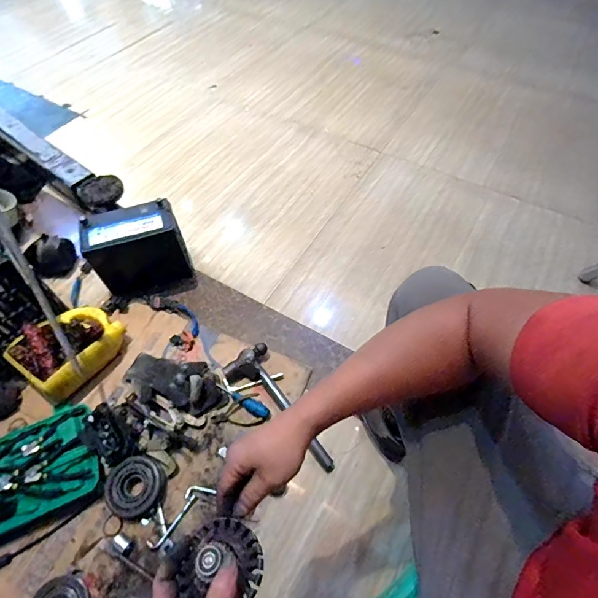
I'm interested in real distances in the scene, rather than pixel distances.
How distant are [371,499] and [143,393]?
56.7cm

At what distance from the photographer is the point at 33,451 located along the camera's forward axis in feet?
2.768

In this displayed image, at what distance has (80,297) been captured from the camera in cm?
111.6

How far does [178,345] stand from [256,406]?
27.6 cm

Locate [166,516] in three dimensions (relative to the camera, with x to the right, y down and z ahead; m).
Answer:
(-0.274, 0.449, 0.781)

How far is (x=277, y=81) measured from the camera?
5.286 ft

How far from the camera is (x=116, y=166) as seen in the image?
5.584 feet

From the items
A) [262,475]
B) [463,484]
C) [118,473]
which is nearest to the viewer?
[262,475]

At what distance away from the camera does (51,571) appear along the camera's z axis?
73.3cm

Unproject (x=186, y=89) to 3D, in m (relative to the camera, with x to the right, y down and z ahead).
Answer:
(-0.521, -0.966, 1.751)

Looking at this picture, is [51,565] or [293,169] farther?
[293,169]

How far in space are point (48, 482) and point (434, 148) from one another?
1643 millimetres

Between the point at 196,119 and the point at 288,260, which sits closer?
the point at 288,260

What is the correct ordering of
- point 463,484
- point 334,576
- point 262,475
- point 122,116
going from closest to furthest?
1. point 262,475
2. point 463,484
3. point 334,576
4. point 122,116

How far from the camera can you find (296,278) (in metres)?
1.131

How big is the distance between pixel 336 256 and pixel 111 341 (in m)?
0.657

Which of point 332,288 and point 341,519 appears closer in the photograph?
point 341,519

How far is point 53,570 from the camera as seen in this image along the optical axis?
0.733 meters

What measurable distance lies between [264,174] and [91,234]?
0.637 m

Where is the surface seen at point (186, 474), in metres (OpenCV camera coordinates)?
(-0.244, 0.380, 0.820)

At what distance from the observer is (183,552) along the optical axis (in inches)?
14.59

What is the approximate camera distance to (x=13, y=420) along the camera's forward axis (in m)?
0.899

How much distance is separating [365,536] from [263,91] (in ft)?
5.468
